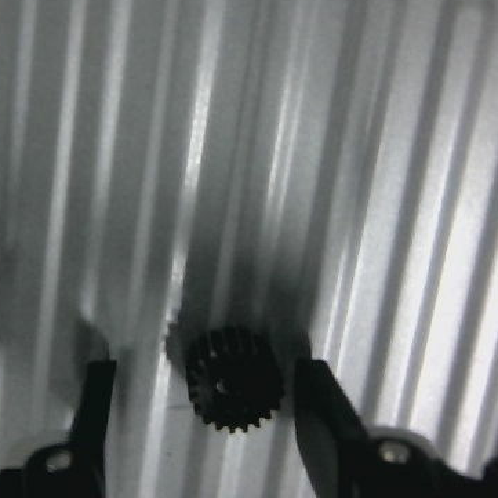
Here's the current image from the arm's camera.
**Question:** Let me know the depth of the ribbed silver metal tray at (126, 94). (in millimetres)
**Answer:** Its depth is about 144 millimetres.

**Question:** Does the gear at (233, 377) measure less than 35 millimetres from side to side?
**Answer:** yes

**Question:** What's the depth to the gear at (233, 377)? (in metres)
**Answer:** 0.143 metres from the camera.

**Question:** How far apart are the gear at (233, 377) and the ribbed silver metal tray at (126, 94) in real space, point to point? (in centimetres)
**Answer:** Approximately 6.8 centimetres.

